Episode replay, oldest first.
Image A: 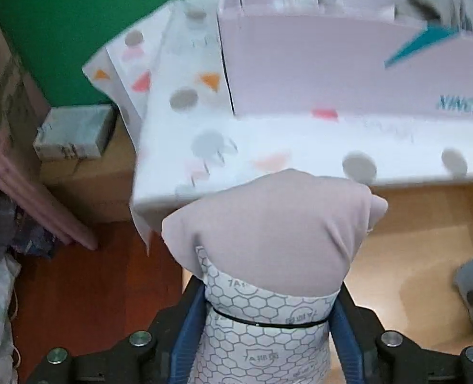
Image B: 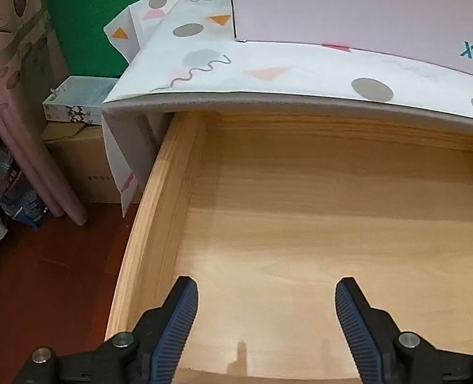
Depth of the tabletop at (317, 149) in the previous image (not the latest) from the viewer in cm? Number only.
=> 24.5
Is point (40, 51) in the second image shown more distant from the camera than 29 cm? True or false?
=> True.
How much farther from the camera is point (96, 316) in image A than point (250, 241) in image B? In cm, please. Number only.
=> 36.4
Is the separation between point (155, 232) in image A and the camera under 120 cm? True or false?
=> True.
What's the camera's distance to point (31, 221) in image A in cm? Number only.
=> 62.0
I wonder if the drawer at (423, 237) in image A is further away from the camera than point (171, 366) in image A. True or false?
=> True.
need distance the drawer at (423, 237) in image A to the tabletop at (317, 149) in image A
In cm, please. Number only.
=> 21.2
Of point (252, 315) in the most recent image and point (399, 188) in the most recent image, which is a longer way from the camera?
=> point (399, 188) in the most recent image
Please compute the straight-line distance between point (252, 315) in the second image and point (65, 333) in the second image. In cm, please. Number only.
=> 53.2
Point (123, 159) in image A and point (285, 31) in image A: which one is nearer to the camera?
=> point (285, 31) in image A
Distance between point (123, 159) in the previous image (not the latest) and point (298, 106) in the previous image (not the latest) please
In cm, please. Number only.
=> 40.9
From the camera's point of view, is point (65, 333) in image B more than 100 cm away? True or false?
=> False.
